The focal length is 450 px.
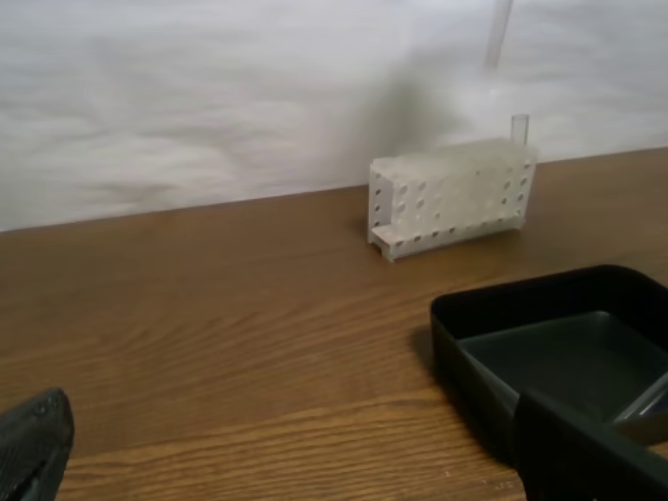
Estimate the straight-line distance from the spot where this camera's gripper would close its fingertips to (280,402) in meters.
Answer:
0.240

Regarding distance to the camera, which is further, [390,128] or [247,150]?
[390,128]

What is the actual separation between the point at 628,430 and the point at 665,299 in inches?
5.38

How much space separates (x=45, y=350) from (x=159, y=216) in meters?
0.263

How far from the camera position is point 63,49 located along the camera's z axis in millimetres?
484

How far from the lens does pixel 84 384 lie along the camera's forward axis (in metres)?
0.334

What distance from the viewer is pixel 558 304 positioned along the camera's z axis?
39.4 cm

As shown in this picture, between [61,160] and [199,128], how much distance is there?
0.180 meters

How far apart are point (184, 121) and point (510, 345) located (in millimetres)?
449

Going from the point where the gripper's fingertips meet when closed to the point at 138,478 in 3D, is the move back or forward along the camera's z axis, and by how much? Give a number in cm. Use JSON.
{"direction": "forward", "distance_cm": 17.3}

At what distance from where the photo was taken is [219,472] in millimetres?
274

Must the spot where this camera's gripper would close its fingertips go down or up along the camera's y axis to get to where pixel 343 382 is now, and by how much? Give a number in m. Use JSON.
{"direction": "down", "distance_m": 0.063}

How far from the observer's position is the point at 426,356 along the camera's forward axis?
0.365 m

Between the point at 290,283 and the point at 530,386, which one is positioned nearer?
the point at 530,386

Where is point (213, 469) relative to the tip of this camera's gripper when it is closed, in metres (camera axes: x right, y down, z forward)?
(-0.066, 0.102, 0.180)

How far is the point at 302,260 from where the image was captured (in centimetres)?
49.3

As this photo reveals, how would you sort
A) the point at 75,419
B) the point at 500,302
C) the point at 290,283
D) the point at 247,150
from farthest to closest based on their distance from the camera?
the point at 247,150 → the point at 290,283 → the point at 500,302 → the point at 75,419

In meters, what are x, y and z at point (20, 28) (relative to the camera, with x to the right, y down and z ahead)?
(-0.348, -0.247, 0.463)

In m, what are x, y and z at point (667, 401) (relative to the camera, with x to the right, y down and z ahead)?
(0.225, 0.103, 0.329)

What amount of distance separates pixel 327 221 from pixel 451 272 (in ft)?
0.568

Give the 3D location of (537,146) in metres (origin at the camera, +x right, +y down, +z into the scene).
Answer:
(0.308, -0.158, 0.721)

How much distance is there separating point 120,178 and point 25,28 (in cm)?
19.5

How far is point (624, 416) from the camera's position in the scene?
0.317 metres

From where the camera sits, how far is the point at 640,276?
0.384 metres

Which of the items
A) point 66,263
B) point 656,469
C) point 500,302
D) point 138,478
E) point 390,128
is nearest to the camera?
point 656,469

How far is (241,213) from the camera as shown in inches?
23.56
